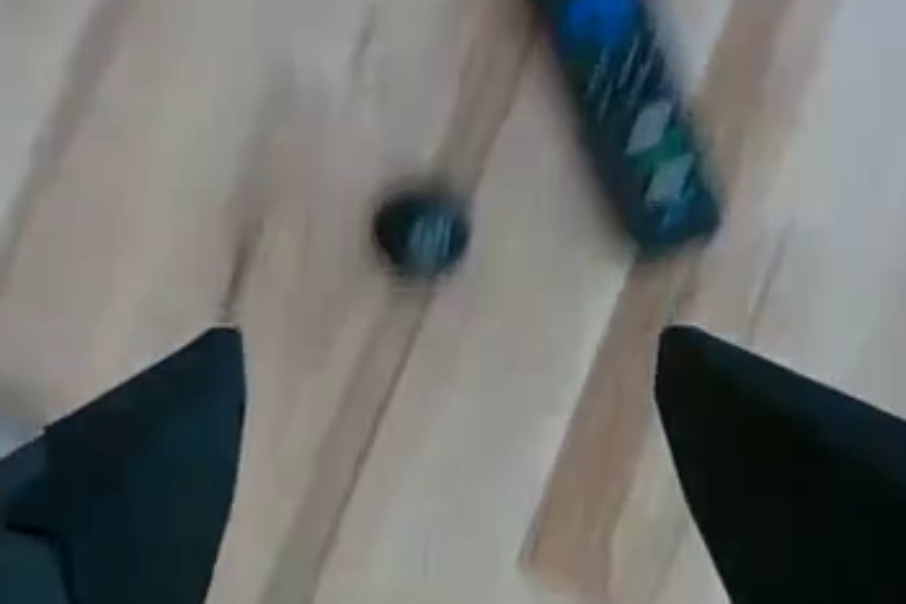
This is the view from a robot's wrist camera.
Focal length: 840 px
Estimate the camera's range to the small black cap at <419, 233>. Measure in mm. Number only.
Answer: 293
In the real world, how wide is the small black cap at <419, 233>, in mm? Number only.
Answer: 33
Guess how far the dark remote at <615, 76> is from the lens. Measure in mm. Number only.
Answer: 302
Say how far the small black cap at <419, 233> is from the dark remote at <615, 76>. Measure in mm. Number only.
Answer: 92
